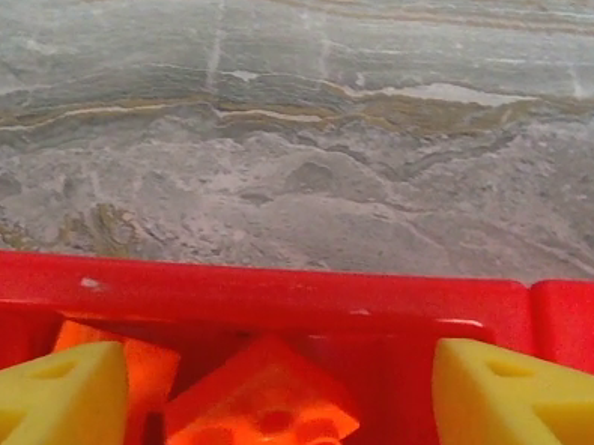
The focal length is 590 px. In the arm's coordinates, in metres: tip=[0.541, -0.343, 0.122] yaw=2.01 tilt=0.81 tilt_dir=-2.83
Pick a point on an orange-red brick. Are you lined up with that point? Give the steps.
Orange-red brick: pixel (262, 424)
Spot straight below the gripper: (264, 374)
Offset right in the image ≈ 0.000 m
Offset up in the image ≈ -0.009 m
Image right, in the arm's axes = (cos(yaw), sin(yaw)) = (cos(2.01), sin(2.01)) = (-0.425, 0.905)
Image up, in the arm's axes = (-sin(yaw), cos(yaw)) = (-0.905, -0.425)
Move = offset right · image right + offset up · image up = 0.000 · (-0.425, 0.905) + (-0.009) · (-0.905, -0.425) = (0.008, 0.004) m
Goal = tip + move = (0.541, -0.343) + (0.008, 0.004) = (0.549, -0.339) m
Length of the move = √(0.008² + 0.004²) = 0.009 m
Lined up (within 0.02 m)? 0.009 < 0.02, so yes
